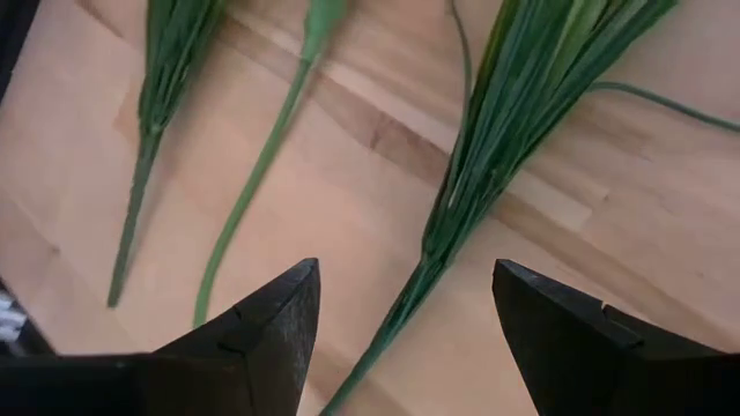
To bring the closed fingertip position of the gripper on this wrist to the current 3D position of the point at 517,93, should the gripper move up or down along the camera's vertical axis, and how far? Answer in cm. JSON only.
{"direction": "up", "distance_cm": 5.3}

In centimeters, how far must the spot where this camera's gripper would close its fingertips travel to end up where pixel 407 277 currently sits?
4.3

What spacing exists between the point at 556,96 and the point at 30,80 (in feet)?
1.03

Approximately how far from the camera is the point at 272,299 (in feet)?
0.25

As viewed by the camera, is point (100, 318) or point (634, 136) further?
point (100, 318)

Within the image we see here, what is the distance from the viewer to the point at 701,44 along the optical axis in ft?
0.38

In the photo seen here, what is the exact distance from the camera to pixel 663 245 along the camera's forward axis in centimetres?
11.9

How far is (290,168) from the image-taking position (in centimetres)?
17.1

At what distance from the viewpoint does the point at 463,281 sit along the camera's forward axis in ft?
0.47

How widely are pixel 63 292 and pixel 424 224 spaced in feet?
0.78

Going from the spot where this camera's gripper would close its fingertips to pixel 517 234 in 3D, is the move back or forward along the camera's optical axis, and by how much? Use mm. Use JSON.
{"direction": "forward", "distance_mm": 27}

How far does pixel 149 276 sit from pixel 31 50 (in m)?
0.18

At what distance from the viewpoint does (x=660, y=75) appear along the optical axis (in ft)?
0.39

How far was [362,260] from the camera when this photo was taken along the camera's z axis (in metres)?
0.16

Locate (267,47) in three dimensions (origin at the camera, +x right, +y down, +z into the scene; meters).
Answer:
(-0.052, -0.076, 0.176)

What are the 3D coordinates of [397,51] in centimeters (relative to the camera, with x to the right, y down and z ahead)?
(0.8, -6.5, 15.3)

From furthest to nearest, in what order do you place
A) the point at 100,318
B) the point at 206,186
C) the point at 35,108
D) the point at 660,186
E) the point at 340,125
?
the point at 35,108
the point at 100,318
the point at 206,186
the point at 340,125
the point at 660,186

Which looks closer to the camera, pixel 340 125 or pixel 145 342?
pixel 340 125

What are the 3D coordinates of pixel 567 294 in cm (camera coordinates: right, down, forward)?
(4.1, 1.8, 8.0)

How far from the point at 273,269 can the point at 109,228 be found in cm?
11.7

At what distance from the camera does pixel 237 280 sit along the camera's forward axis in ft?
0.60

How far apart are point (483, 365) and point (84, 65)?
27.5 centimetres

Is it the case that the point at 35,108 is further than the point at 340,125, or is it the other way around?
the point at 35,108

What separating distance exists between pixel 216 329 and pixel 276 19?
0.513 ft

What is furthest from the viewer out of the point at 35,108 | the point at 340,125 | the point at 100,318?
the point at 35,108

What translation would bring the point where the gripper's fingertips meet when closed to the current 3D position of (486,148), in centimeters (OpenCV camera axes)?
(2.3, -3.7, 0.7)

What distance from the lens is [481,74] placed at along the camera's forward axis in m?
0.12
